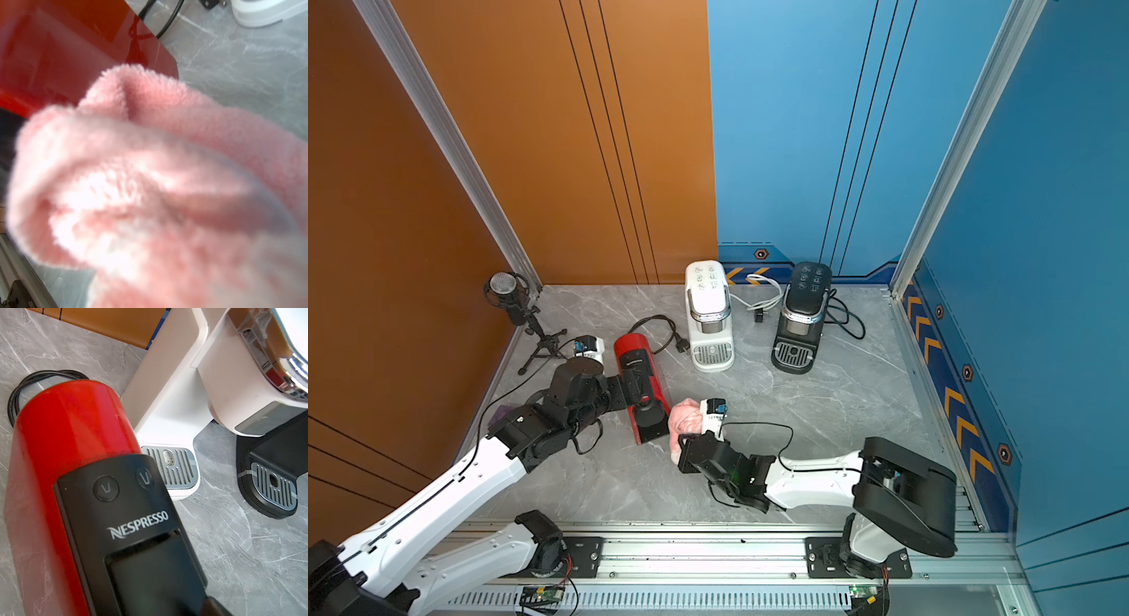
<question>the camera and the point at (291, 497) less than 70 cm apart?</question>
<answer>Yes.</answer>
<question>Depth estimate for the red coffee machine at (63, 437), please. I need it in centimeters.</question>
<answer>12.2 cm.</answer>
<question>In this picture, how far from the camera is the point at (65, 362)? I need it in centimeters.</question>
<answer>40.4 cm.</answer>
